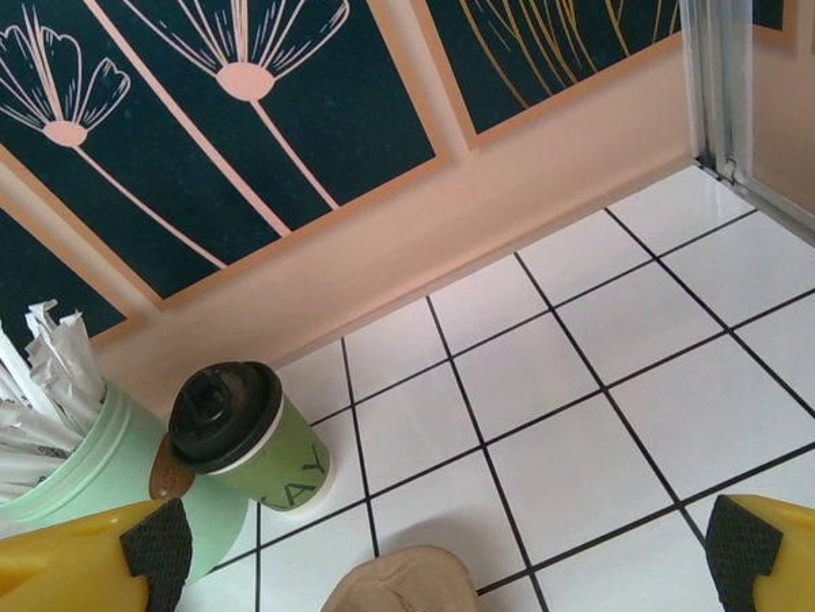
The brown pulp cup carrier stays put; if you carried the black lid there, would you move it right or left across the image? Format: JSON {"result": "right"}
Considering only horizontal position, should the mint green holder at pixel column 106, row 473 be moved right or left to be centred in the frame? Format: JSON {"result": "right"}
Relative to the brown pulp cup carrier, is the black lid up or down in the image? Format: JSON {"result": "up"}
